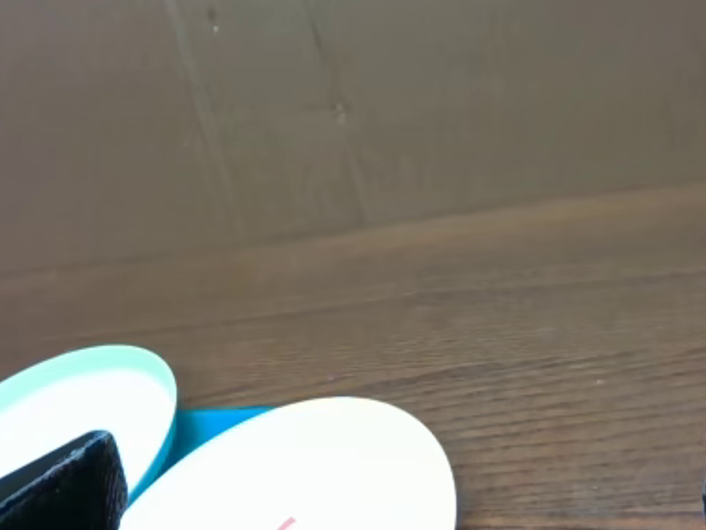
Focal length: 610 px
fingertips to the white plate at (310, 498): 242 millimetres
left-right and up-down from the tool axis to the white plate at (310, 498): 53 millimetres to the left; 177 millimetres down
